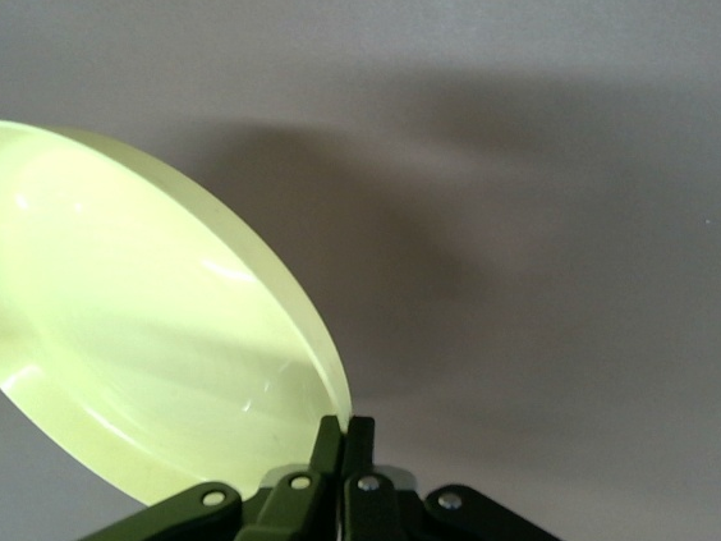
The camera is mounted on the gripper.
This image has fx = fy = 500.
Distance from pixel x=384, y=241 to pixel x=393, y=516 (m)? Digits only.
Answer:
0.201
At what distance from the camera does pixel x=531, y=513 appear (m)? Digits only.
Answer:
0.350
Tell me the distance from the camera to pixel x=653, y=161. Use m. Digits only.
Answer:
0.243
Which is the more distant of pixel x=534, y=459 and pixel x=137, y=275?
Answer:
pixel x=534, y=459
ok so pixel x=384, y=241 and pixel x=393, y=516, which one is further away from the camera in this shot
Answer:
pixel x=384, y=241
What depth would a depth sensor at the camera report for pixel x=422, y=342 (m)? Digits only.
Answer:
0.313
